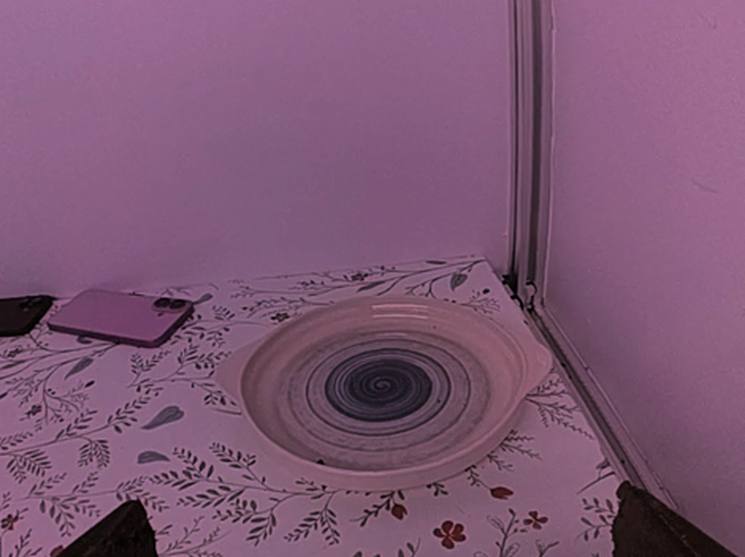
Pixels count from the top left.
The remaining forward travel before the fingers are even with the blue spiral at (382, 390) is 21.4 centimetres.
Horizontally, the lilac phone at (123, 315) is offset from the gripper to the left.
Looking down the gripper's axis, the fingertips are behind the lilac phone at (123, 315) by 33.1 centimetres.
